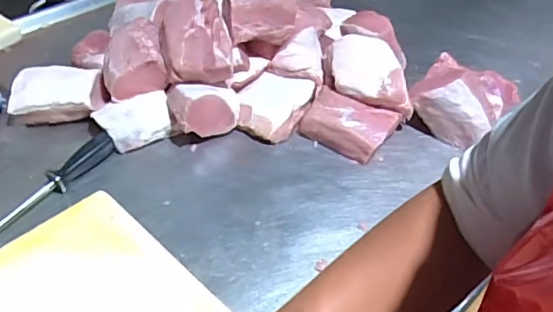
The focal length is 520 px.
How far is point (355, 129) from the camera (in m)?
0.887
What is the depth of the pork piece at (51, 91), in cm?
97.3
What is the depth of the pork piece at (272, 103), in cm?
96.7
